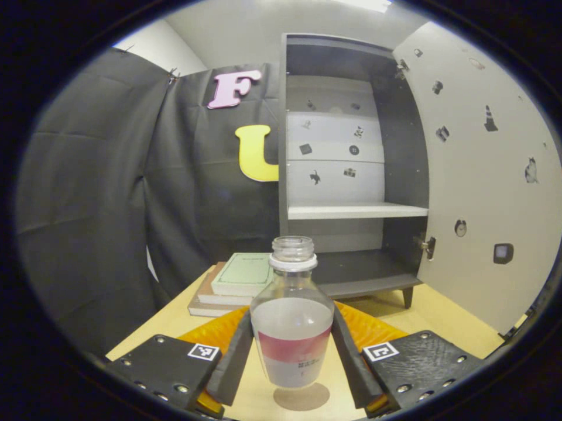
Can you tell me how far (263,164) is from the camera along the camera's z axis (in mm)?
875

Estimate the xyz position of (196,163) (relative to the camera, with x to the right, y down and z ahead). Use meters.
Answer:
(-0.447, -0.283, 0.894)

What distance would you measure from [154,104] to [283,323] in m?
1.455

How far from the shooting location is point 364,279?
1.385 ft

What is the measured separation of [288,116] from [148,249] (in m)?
1.131

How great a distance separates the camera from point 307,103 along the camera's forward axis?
64.8 centimetres

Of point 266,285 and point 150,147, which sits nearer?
point 266,285

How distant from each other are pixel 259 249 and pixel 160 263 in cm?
64.5

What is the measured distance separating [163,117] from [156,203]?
2.068ft

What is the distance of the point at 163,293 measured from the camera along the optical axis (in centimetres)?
93.9

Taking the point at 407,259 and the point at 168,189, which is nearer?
the point at 407,259

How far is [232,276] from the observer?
1.764 feet

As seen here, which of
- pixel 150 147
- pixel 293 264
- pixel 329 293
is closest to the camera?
pixel 293 264

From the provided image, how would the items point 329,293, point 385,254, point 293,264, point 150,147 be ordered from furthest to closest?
point 150,147 → point 385,254 → point 329,293 → point 293,264

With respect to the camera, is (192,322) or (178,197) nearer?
(192,322)

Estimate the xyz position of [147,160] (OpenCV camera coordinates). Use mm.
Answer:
(-818, -345, 887)

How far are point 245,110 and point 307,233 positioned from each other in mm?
818

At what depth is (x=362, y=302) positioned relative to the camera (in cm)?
49.9

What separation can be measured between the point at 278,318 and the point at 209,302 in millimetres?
503

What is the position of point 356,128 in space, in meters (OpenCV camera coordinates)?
(0.300, -0.379, 0.649)

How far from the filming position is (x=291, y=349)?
9.2 centimetres

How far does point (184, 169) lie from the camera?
2.948ft

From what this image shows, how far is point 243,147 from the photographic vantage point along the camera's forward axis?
87.7cm
